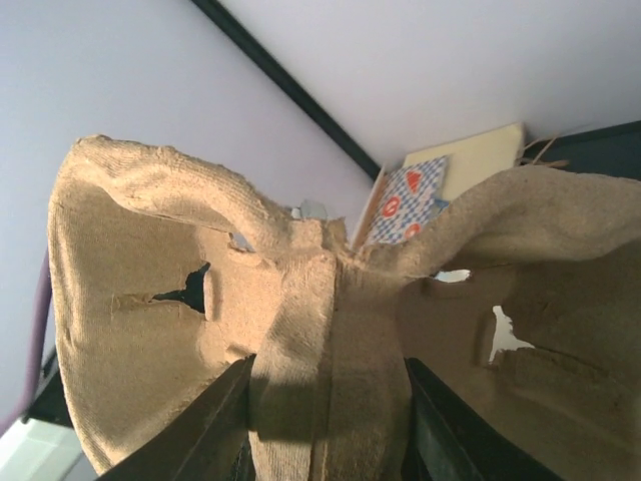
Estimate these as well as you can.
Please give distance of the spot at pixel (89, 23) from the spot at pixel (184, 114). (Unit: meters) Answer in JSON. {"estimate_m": 0.203}
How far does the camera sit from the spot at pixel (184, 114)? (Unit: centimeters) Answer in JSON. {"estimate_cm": 74.6}
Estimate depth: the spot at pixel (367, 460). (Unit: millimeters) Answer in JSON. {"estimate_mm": 72}
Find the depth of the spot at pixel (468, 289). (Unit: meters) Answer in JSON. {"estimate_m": 0.116}
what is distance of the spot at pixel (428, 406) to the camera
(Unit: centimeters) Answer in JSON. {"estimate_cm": 7.4}
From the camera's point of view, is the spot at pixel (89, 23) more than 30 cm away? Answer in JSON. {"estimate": true}
